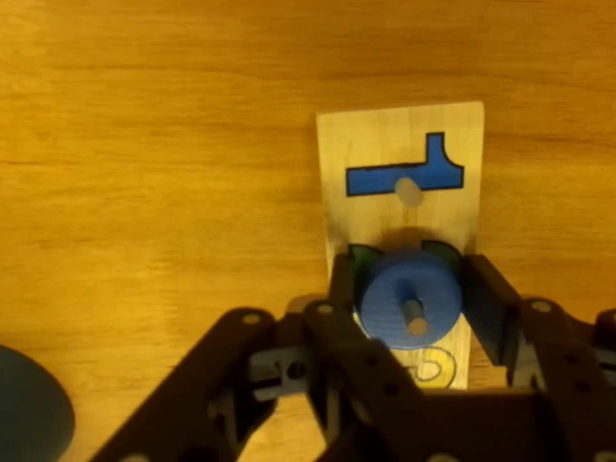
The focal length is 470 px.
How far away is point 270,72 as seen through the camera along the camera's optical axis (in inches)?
5.91

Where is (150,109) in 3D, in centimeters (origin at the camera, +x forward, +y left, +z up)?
(15.4, 5.0, 3.9)

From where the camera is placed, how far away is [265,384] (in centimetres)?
11.3

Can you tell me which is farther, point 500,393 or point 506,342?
point 506,342

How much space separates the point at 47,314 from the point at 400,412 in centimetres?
15.4

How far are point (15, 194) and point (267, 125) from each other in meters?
0.089

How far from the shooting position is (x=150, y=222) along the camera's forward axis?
170mm

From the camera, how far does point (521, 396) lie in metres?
0.094

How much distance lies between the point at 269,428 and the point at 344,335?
0.395 ft

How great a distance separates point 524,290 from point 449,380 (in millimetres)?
47

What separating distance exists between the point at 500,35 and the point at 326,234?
0.085 m

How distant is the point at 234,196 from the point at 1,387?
0.372ft

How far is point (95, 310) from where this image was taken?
0.183 m

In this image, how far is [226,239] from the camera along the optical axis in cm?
17.3

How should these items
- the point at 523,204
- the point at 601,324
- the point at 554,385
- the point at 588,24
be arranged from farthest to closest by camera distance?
the point at 523,204, the point at 588,24, the point at 601,324, the point at 554,385

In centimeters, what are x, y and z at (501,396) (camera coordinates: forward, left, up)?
(9.3, -3.9, -3.3)

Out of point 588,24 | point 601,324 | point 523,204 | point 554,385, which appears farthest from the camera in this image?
point 523,204

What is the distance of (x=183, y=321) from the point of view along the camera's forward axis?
0.186 meters

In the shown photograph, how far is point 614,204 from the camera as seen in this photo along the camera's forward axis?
17.1cm

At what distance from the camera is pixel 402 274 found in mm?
149

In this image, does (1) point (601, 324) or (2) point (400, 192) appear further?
(2) point (400, 192)

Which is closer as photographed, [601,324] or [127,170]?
[601,324]

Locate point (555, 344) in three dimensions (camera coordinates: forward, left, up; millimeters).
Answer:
(100, -54, -25)
